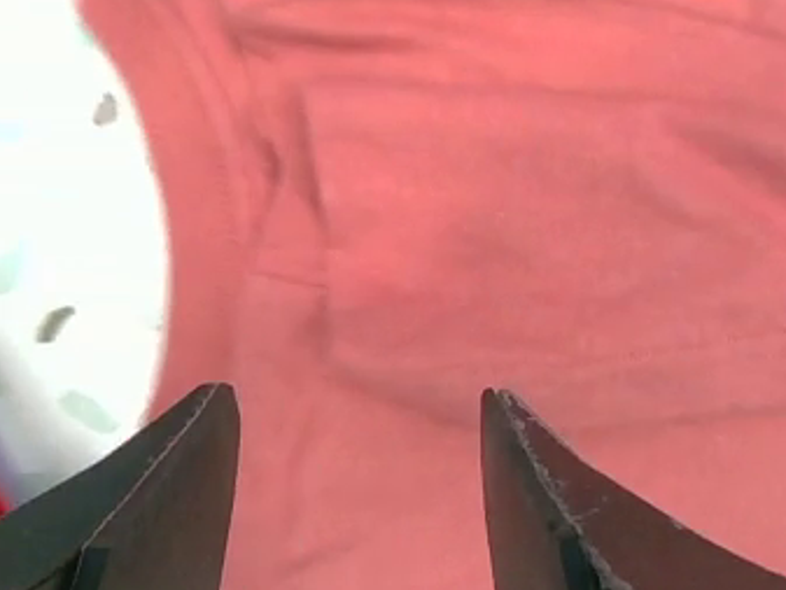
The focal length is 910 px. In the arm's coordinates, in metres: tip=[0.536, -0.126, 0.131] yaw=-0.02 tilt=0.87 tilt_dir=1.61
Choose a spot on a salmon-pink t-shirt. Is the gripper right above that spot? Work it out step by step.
Salmon-pink t-shirt: at (684, 103)
Going straight down, the gripper lands at: (398, 352)
Gap right in the picture ≈ 0.080 m
Gap up in the picture ≈ 0.071 m
Picture right, in the arm's axes = (cos(yaw), sin(yaw)) = (cos(-0.02), sin(-0.02)) = (1.000, -0.020)
Picture up, in the arm's axes = (-sin(yaw), cos(yaw)) = (0.020, 1.000)
Move = gap right × picture right + gap up × picture up = 0.080 × (1.000, -0.020) + 0.071 × (0.020, 1.000) = (0.081, 0.069) m
Target = tip + move = (0.536, -0.126) + (0.081, 0.069) = (0.617, -0.057) m
Length of the move = √(0.081² + 0.069²) = 0.106 m
Lined up (within 0.02 m)? 0.106 ≥ 0.02, so no
